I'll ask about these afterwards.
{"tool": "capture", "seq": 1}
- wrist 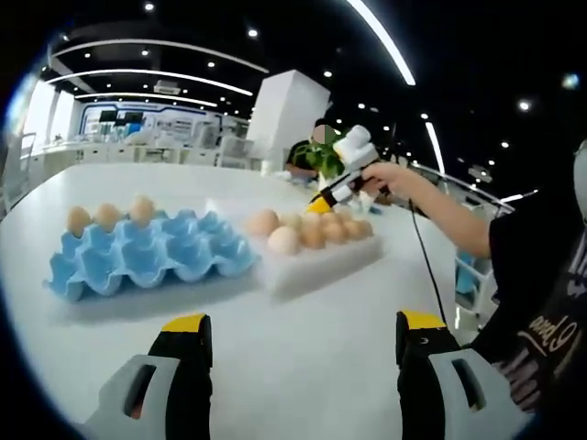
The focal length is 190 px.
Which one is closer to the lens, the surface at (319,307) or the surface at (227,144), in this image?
The surface at (319,307).
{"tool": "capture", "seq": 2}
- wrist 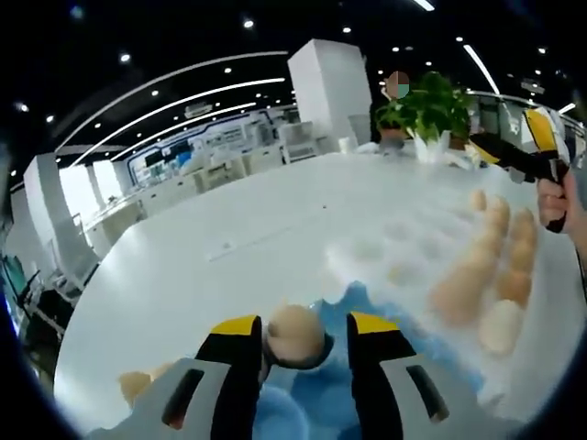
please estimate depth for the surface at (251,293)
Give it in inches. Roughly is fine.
Roughly 9 inches.
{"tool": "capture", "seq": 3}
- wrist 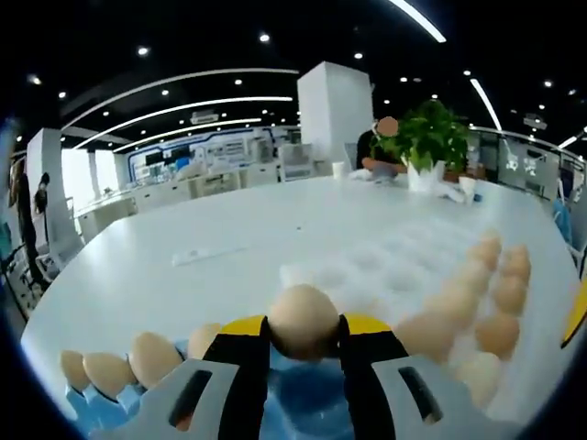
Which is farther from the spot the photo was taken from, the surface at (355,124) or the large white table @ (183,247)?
The surface at (355,124).
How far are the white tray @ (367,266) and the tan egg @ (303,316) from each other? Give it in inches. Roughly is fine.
Roughly 5 inches.
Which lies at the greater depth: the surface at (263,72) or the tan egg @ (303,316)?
The surface at (263,72).
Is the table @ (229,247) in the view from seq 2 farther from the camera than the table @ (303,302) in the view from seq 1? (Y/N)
Y.
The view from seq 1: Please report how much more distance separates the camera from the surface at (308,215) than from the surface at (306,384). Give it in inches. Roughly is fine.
Roughly 9 inches.
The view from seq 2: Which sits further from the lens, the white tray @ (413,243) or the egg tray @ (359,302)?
The white tray.
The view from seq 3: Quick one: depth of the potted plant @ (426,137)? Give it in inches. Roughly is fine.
Roughly 17 inches.
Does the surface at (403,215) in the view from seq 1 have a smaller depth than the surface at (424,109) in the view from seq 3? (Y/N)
N.
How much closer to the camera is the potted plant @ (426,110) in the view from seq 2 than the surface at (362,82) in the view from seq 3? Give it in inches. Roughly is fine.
96 inches.
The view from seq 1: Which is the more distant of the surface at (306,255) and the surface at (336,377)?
The surface at (306,255).
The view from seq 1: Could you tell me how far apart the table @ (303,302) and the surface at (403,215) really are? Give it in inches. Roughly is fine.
Roughly 42 inches.
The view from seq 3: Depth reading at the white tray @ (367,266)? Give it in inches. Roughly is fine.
Roughly 7 inches.
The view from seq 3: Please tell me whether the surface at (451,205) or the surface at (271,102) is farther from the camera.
The surface at (271,102).
